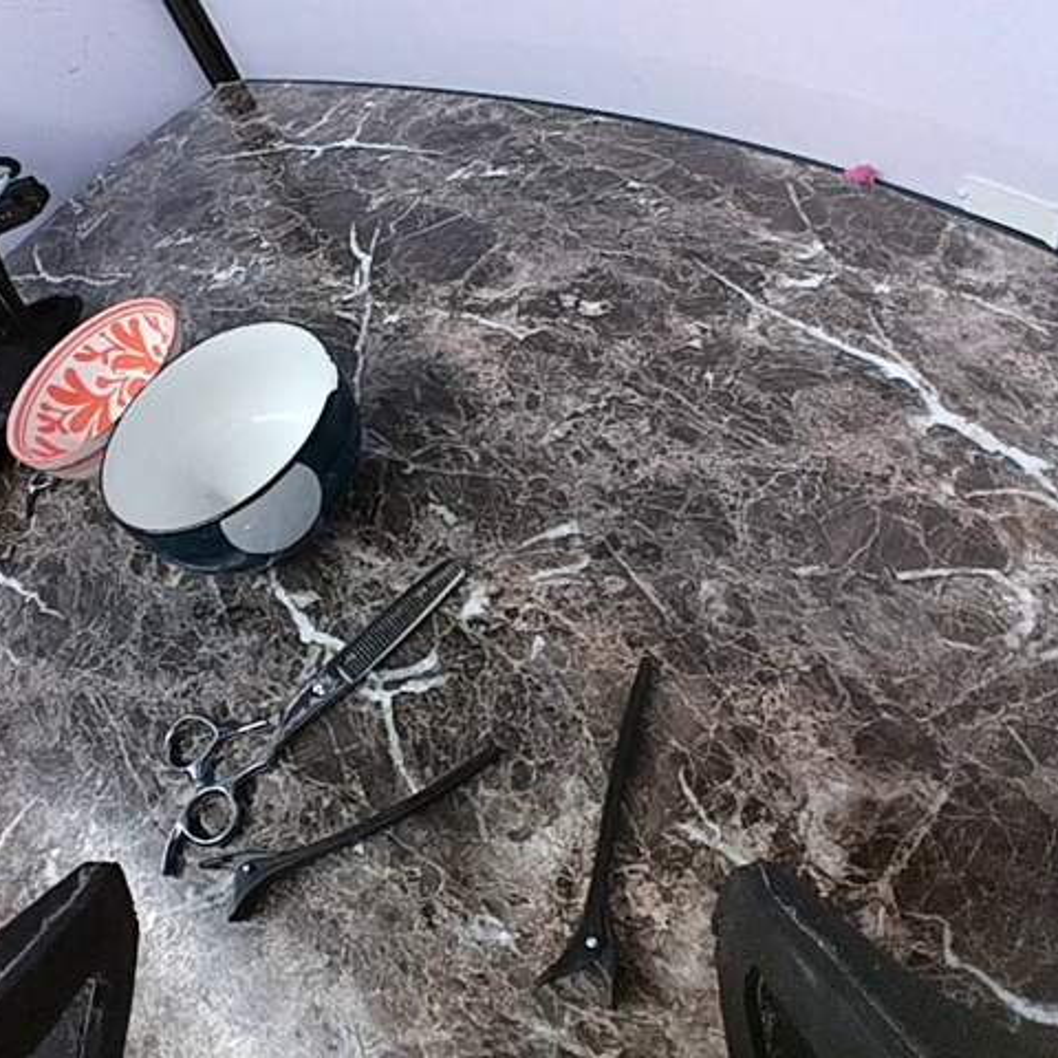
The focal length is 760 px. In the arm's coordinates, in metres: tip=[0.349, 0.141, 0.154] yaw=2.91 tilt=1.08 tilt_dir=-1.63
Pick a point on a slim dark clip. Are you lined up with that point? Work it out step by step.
Slim dark clip: pixel (591, 946)
Going straight down, the gripper lands at: (563, 951)
Offset right in the picture ≈ 0.010 m
Offset up in the picture ≈ 0.001 m
Picture right, in the arm's axes = (cos(yaw), sin(yaw)) = (cos(2.91), sin(2.91)) = (-0.973, 0.230)
Picture up, in the arm's axes = (-sin(yaw), cos(yaw)) = (-0.230, -0.973)
Move = offset right · picture right + offset up · picture up = 0.010 · (-0.973, 0.230) + 0.001 · (-0.230, -0.973) = (-0.010, 0.001) m
Target = tip + move = (0.349, 0.141) + (-0.010, 0.001) = (0.339, 0.142) m
Length of the move = √((-0.010)² + 0.001²) = 0.010 m
Lined up (within 0.02 m)? 0.010 < 0.02, so yes
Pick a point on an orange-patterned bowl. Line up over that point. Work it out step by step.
Orange-patterned bowl: pixel (69, 408)
Going straight down, the gripper lands at: (563, 951)
Offset right in the picture ≈ -0.251 m
Offset up in the picture ≈ 0.277 m
Picture right, in the arm's axes = (cos(yaw), sin(yaw)) = (cos(2.91), sin(2.91)) = (-0.973, 0.230)
Picture up, in the arm's axes = (-sin(yaw), cos(yaw)) = (-0.230, -0.973)
Move = offset right · picture right + offset up · picture up = -0.251 · (-0.973, 0.230) + 0.277 · (-0.230, -0.973) = (0.181, -0.327) m
Target = tip + move = (0.349, 0.141) + (0.181, -0.327) = (0.530, -0.186) m
Length of the move = √(0.181² + (-0.327)²) = 0.374 m
Lined up before moving (within 0.02 m)? 0.374 ≥ 0.02, so no
